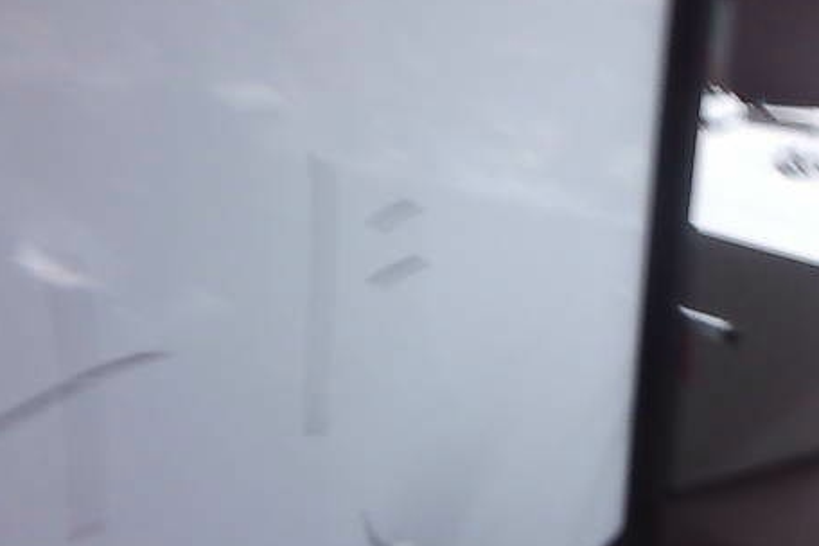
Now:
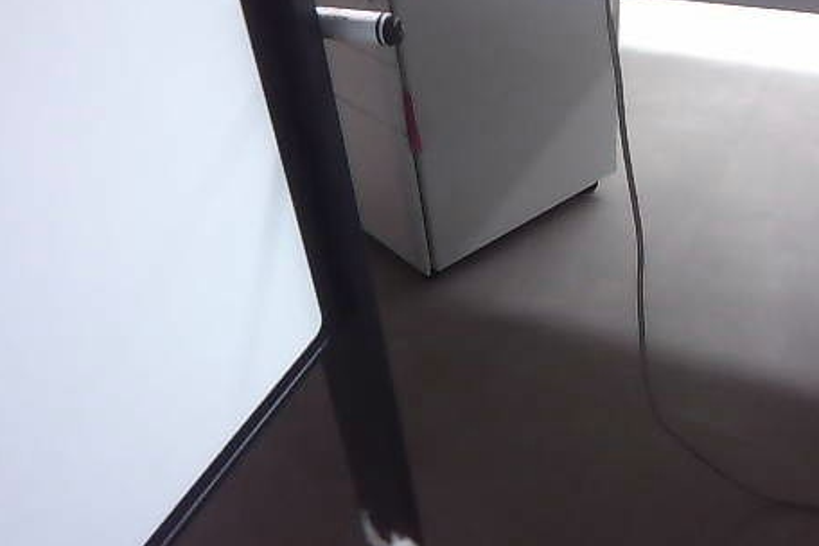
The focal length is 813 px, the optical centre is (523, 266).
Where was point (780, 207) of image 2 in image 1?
out of view
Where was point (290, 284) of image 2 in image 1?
[612, 492]
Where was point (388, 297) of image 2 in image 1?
hidden
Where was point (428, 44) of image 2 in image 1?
[711, 291]
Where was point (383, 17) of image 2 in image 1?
[726, 326]
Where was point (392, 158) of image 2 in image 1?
hidden
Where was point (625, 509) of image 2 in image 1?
out of view
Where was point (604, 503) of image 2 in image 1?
out of view
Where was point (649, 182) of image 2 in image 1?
out of view
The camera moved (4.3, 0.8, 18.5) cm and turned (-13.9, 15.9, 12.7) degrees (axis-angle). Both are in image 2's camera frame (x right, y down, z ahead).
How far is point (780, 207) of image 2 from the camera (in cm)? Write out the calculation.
Match in image 1: out of view, so can't triangulate
Estimated depth ≈ 178.3 cm
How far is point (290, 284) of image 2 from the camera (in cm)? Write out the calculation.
Match in image 1: (612, 492)
Lens distortion: small
Corrected for the turn = (612, 492) rotated by (13.9, -15.9, -12.7) degrees = (411, 291)
Disparity in x = 411 - 290 = 121 px
Pixels from centre = 411 - 523 = -112 px
Depth = (focal length * move right - pixels from centre * move ahead) / disparity = (813 * 4.3 - (-112) * 18.5) / 121 = (3495.9 - (-2072)) / 121 = 5567.9 / 121 = 46.0 cm
